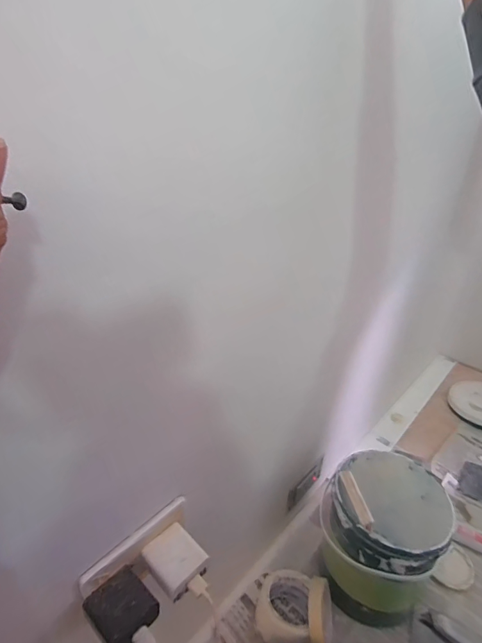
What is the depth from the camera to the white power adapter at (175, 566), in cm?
38.5
